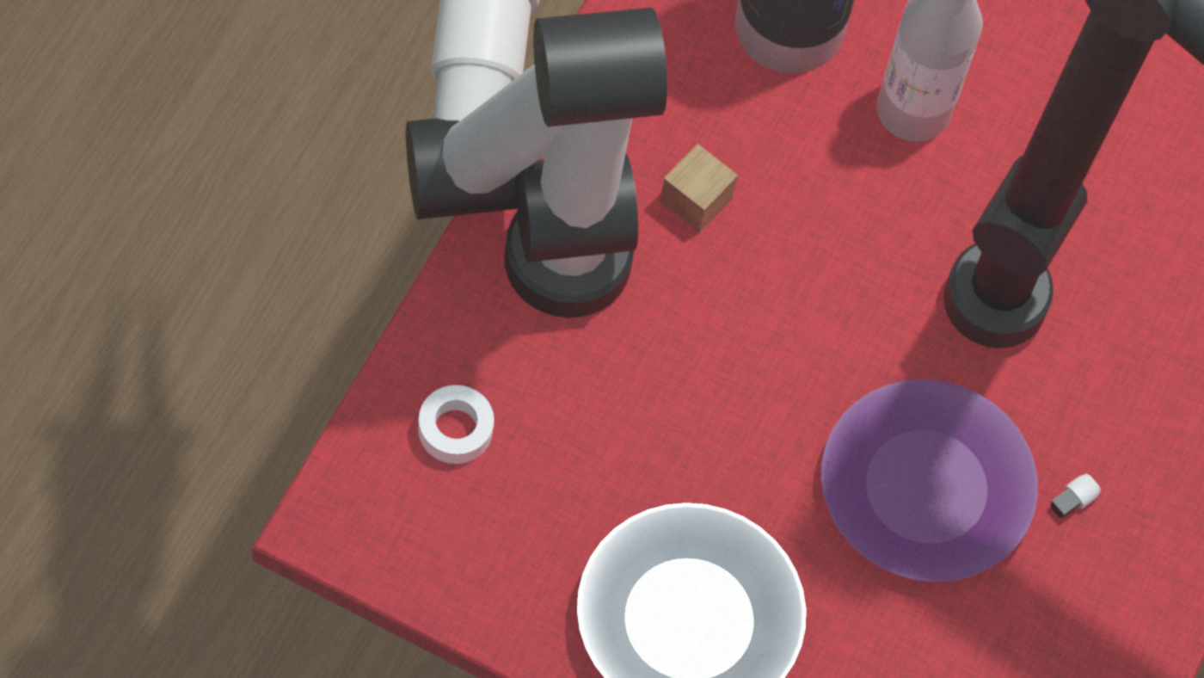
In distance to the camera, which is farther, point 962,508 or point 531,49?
point 531,49

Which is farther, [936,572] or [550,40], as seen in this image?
[936,572]

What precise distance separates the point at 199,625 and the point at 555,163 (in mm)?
942

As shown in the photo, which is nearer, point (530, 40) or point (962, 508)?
point (962, 508)

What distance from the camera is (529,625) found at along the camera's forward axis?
8.613 ft

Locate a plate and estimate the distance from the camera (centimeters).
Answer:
[691, 598], 263.9 centimeters

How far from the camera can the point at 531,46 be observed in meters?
3.632

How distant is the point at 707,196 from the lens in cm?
273.9

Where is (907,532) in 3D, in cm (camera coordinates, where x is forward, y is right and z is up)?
(267.5, 22.7, -14.3)

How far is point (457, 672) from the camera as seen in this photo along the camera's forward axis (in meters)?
3.348

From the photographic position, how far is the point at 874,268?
2.769m

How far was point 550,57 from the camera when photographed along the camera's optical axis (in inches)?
95.45

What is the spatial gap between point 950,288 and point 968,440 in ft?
0.384

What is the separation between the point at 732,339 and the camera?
8.971 ft

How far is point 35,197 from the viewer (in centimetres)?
351.9

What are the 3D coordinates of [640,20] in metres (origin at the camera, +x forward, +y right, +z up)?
(2.445, 0.026, 0.216)

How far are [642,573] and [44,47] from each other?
3.949 ft

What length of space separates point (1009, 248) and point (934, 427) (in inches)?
6.68
